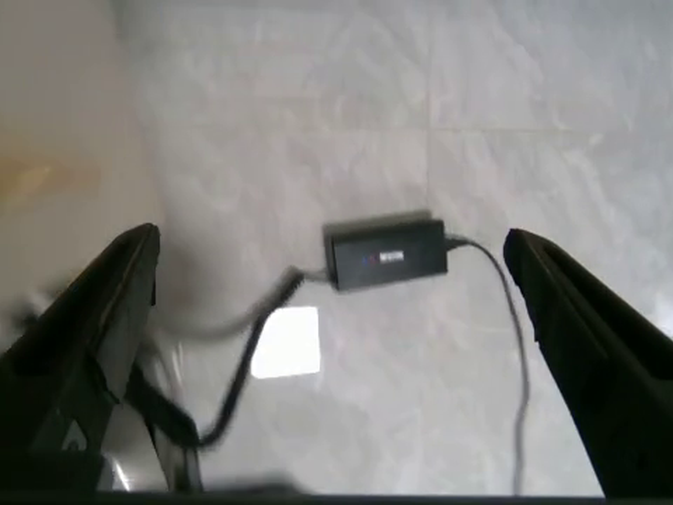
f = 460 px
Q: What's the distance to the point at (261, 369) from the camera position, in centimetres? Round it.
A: roughly 81 cm
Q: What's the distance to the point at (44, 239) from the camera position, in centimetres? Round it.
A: roughly 67 cm
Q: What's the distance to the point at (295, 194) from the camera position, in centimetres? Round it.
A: roughly 77 cm
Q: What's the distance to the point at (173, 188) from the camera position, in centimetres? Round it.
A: roughly 72 cm
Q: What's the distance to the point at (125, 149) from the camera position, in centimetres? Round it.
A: roughly 68 cm
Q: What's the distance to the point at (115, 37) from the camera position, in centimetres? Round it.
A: roughly 66 cm
